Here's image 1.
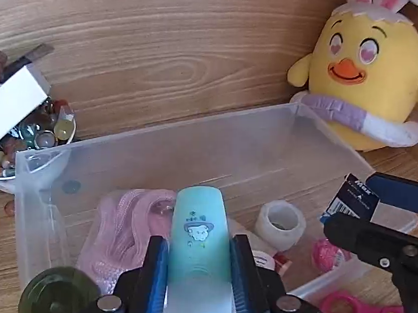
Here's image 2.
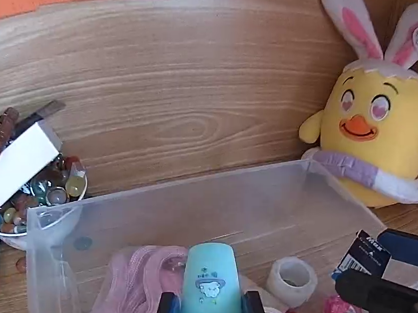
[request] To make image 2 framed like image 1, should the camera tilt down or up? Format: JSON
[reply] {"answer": "down"}
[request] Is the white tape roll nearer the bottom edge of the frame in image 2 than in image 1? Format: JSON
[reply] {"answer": "yes"}
